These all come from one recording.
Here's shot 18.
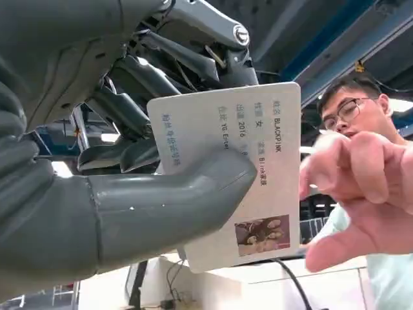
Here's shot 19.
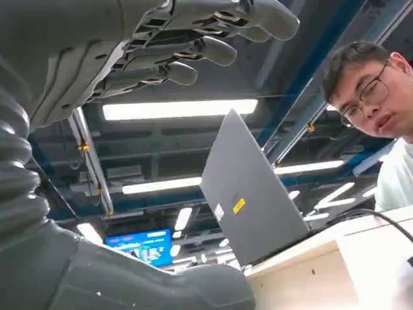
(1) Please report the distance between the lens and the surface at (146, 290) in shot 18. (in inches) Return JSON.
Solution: {"result_in": 50.4}
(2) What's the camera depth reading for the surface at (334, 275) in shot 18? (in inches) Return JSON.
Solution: {"result_in": 14.7}
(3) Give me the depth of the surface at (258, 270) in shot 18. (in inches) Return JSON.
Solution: {"result_in": 13.9}
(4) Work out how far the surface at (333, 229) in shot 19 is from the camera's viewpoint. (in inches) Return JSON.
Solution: {"result_in": 12.8}
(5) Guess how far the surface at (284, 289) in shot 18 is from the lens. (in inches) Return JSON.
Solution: {"result_in": 13.9}
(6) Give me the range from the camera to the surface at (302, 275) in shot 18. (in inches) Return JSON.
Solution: {"result_in": 14.3}
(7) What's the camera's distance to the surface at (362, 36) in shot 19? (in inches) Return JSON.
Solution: {"result_in": 85.9}
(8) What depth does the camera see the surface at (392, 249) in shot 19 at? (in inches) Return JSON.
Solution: {"result_in": 12.0}
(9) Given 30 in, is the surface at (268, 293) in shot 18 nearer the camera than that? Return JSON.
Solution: {"result": true}
